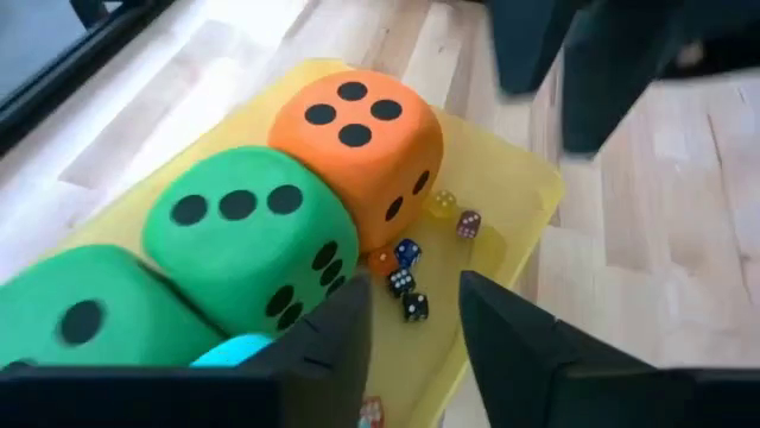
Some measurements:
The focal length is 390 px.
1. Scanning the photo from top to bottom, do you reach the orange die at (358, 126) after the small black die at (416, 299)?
No
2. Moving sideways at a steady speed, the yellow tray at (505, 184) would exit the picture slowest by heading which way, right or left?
Left
